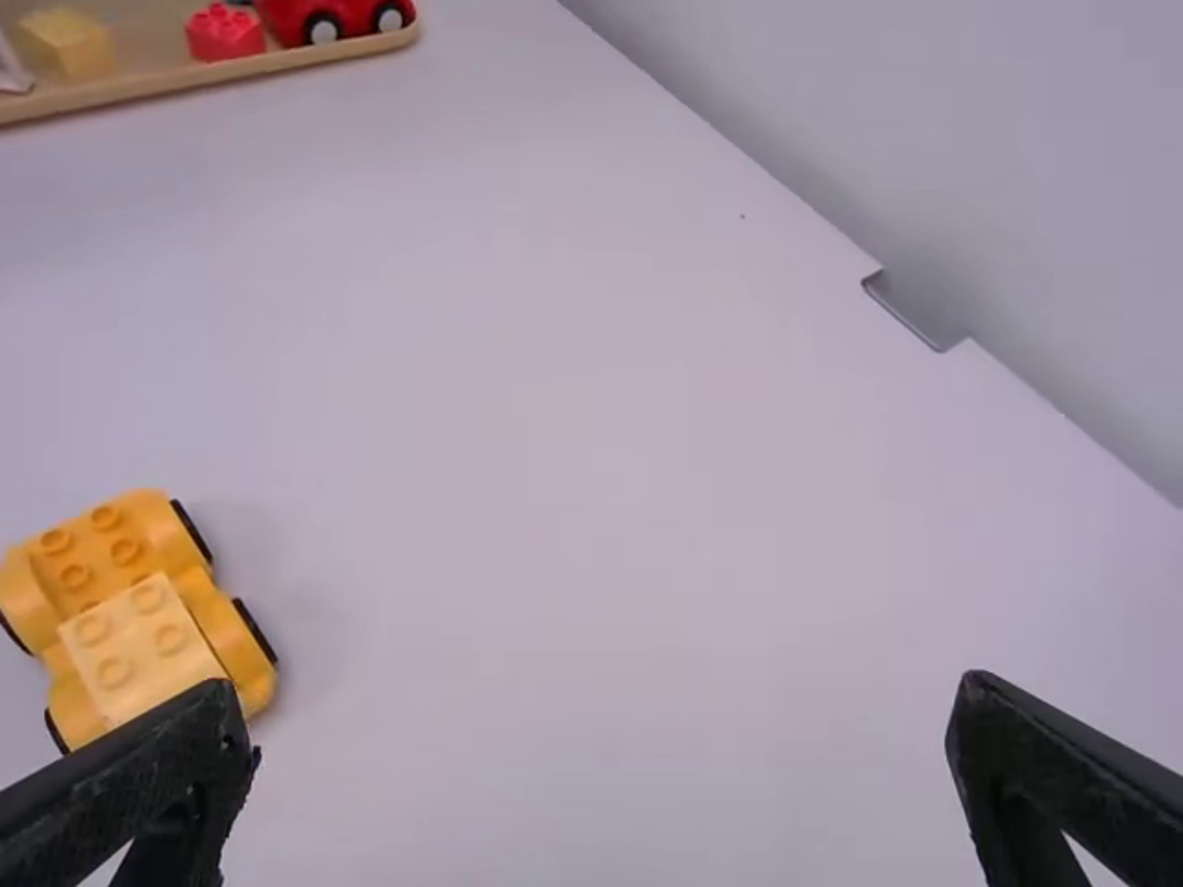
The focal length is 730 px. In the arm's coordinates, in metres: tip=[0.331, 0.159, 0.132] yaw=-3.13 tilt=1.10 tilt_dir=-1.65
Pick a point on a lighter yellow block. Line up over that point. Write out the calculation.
Lighter yellow block: pixel (139, 651)
Going straight down, the gripper lands at: (509, 876)
Error right in the image: about -0.113 m
Error up in the image: about 0.051 m
Image right, in the arm's axes = (cos(yaw), sin(yaw)) = (cos(-3.13), sin(-3.13)) = (-1.000, -0.012)
Image up, in the arm's axes = (-sin(yaw), cos(yaw)) = (0.012, -1.000)
Move = error right * image right + error up * image up = -0.113 * (-1.000, -0.012) + 0.051 * (0.012, -1.000) = (0.114, -0.050) m
New position = tip + move = (0.331, 0.159) + (0.114, -0.050) = (0.445, 0.109) m
Distance to move = sqrt(0.114^2 + (-0.050)^2) = 0.124 m
Lined up before the move (within 0.02 m)? 0.124 >= 0.02, so no
